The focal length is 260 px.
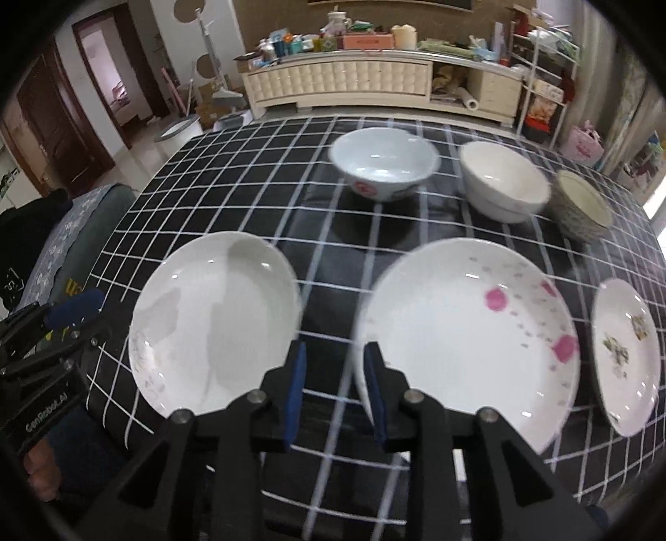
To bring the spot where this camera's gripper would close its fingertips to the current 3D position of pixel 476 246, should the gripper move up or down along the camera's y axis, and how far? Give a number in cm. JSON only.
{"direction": "up", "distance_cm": 6.8}

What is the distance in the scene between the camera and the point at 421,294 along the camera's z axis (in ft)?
0.667

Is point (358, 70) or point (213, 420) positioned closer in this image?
point (213, 420)

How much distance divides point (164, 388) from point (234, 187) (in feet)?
0.913

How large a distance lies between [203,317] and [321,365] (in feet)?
0.396

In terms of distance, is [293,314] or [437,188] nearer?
[293,314]

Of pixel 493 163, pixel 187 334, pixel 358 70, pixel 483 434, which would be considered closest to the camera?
pixel 483 434

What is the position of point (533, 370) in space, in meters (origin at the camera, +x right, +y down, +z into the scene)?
(0.170, 0.074, 0.157)

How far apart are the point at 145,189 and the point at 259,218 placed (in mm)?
333

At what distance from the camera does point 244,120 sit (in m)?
1.362

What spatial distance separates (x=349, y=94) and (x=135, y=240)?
4.866 feet

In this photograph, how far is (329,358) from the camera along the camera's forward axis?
199 mm

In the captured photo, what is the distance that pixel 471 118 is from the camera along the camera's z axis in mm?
1212

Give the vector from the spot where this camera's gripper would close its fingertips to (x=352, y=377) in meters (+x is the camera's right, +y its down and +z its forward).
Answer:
(0.014, 0.037, 0.059)

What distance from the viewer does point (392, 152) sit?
0.904 ft

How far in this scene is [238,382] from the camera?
18.6 centimetres

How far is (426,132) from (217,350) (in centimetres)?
43.6

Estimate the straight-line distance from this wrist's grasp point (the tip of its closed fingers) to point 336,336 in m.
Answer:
0.079

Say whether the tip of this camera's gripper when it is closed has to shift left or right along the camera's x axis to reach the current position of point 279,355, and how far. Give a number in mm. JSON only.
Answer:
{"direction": "left", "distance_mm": 43}

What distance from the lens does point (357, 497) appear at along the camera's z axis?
13.8 centimetres

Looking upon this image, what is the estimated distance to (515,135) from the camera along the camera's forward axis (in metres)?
1.116

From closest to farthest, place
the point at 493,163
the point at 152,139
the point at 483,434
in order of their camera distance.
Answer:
the point at 483,434 < the point at 493,163 < the point at 152,139

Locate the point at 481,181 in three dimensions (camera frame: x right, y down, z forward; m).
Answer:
(0.145, -0.099, 0.204)

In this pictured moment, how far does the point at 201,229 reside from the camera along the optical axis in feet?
0.972

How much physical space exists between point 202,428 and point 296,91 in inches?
68.76

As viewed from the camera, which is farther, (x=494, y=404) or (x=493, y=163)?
(x=493, y=163)

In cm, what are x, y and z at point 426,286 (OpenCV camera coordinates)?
(7.9, 0.4, 20.4)
